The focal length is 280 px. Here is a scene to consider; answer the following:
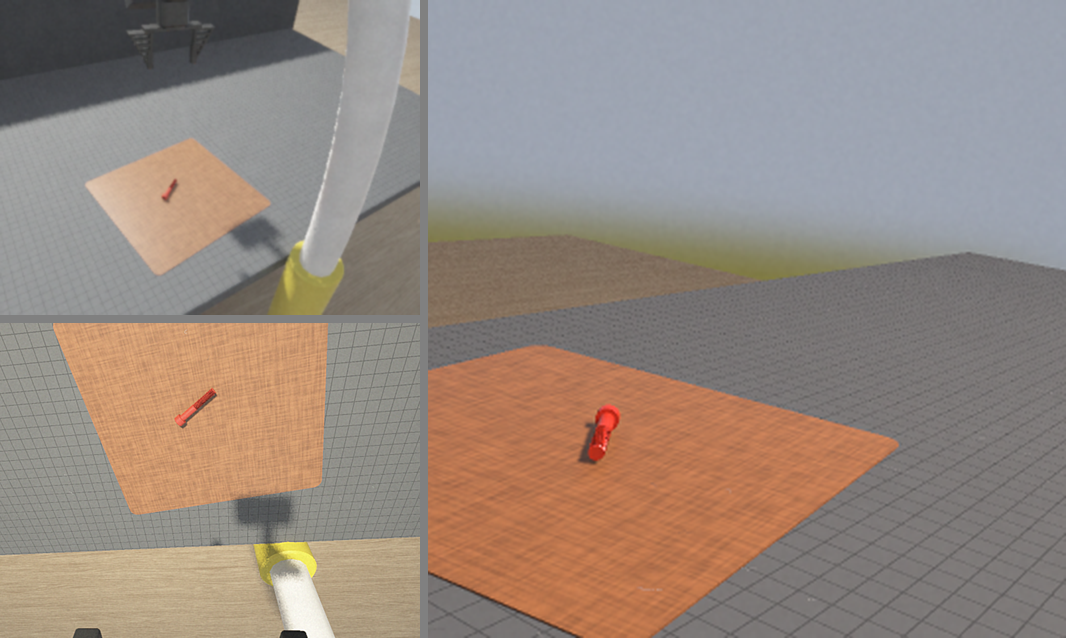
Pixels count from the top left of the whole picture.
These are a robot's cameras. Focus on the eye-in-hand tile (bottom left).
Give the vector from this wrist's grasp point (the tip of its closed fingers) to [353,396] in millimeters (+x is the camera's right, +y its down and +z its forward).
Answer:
(169, -151, 232)

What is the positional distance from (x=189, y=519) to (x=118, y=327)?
265 millimetres

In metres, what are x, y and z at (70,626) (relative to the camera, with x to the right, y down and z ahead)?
(-1.058, 1.113, 2.057)

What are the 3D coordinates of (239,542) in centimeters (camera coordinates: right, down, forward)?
(4.6, 9.9, 45.2)

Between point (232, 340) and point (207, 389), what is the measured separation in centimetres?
5.5

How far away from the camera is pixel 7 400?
316 millimetres

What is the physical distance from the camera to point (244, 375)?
0.31 metres

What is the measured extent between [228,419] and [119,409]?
0.428 ft

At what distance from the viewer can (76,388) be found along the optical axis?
1.023 feet

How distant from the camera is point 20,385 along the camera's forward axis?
1.007 feet

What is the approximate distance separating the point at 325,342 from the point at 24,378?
1.079 feet

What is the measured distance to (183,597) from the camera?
1.88m

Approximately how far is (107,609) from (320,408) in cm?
207.3

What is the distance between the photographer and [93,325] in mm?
278

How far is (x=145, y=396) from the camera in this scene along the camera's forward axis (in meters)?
0.32

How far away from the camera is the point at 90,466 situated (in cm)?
36.7

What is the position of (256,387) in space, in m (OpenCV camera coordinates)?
(0.051, -0.104, 0.320)

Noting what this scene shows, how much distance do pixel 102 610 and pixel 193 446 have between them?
2.01 meters

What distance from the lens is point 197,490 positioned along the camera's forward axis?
39.4 centimetres
